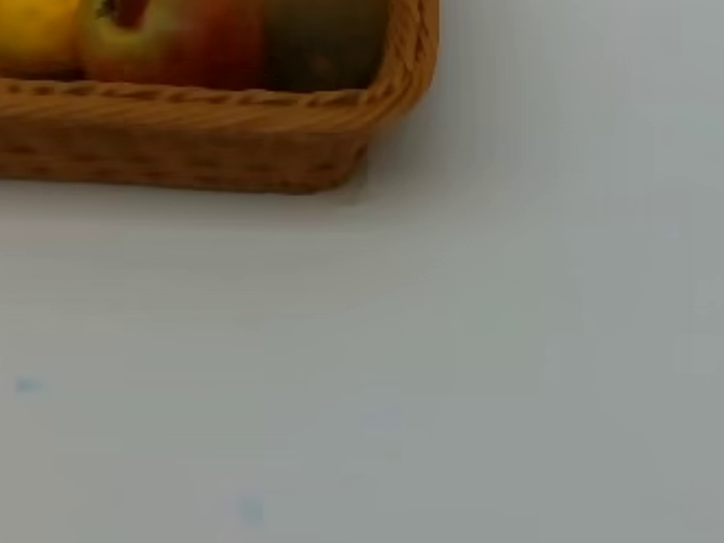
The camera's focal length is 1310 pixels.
Estimate how far from the lens the spot at [683, 396] is.
A) 48 centimeters
B) 25 centimeters
Answer: A
How far are the spot at [538, 470] and the spot at [29, 226] from each other?
A) 23 centimeters
B) 44 centimeters
Answer: A
Between the spot at [683, 396] and the spot at [325, 533], how far is it?
A) 24 centimeters
B) 15 centimeters
C) 9 centimeters
Answer: B
How far does the spot at [1, 383] sit from the spot at [531, 346]?
A) 13 centimeters
B) 20 centimeters
Answer: B
The spot at [1, 383] closer than 20 centimeters to the lens?
A) No
B) Yes
Answer: A
